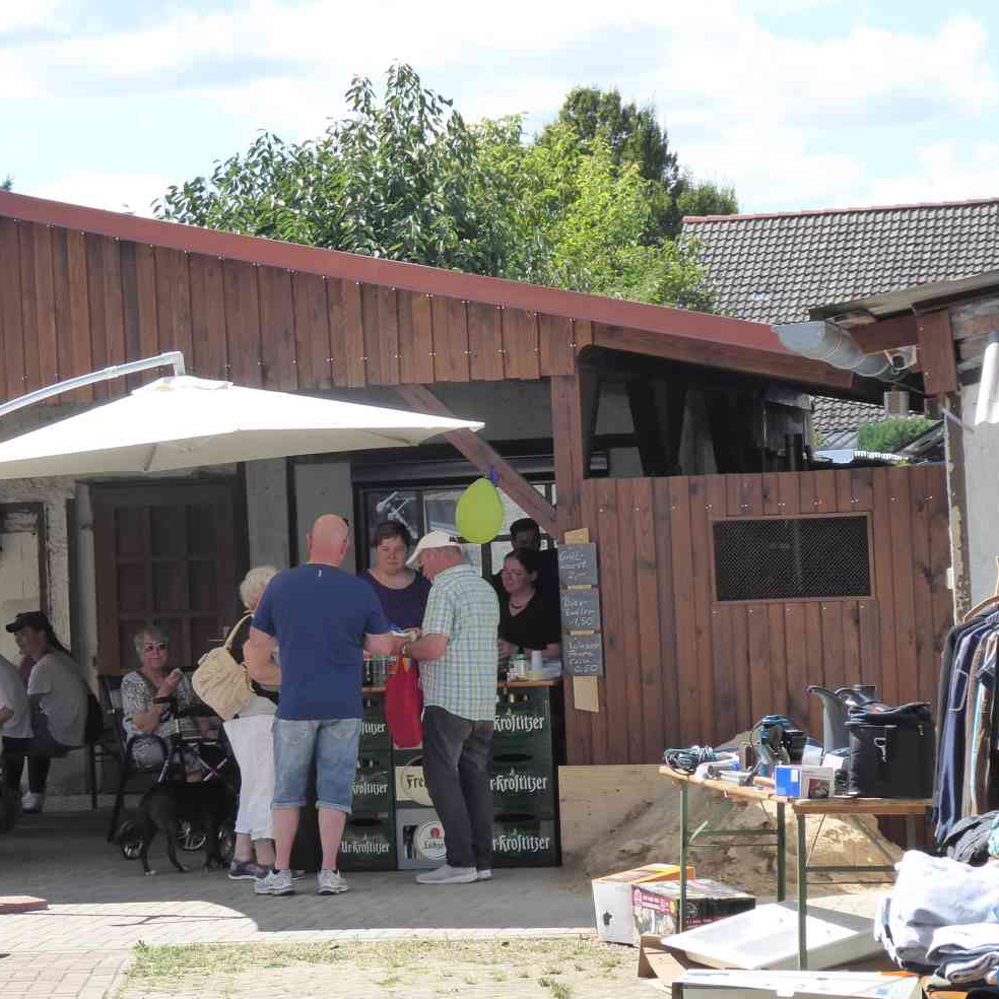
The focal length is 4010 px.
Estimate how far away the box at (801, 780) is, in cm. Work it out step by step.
Edges: (773, 782), (834, 782)
Actual size ≈ 22.1 cm
Size in the image = 834 − 773 = 61 px
Distance = focal length × actual size / size in the image = 4010 × 22.1 / 61 = 1452.8 cm
